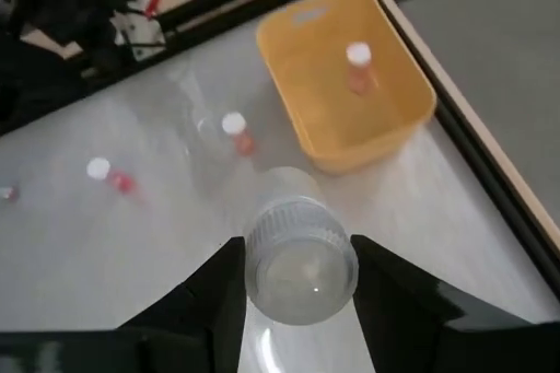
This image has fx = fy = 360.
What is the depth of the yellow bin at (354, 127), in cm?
43.3
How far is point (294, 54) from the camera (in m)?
0.472
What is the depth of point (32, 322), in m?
0.441
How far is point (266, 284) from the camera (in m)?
0.091
